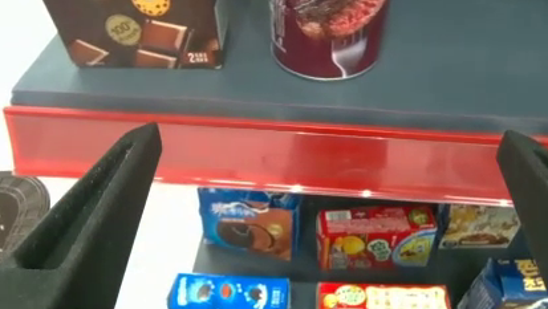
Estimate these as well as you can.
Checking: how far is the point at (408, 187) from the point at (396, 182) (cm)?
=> 0.7 centimetres.
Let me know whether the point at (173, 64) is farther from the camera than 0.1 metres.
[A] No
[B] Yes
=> [B]
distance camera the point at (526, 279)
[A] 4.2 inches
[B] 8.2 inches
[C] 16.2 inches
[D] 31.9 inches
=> [C]
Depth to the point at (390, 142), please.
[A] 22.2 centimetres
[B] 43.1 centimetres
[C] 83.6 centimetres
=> [A]
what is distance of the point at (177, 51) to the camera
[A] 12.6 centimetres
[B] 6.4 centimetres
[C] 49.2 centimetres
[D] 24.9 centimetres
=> [D]
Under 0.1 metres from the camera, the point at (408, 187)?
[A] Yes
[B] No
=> [B]
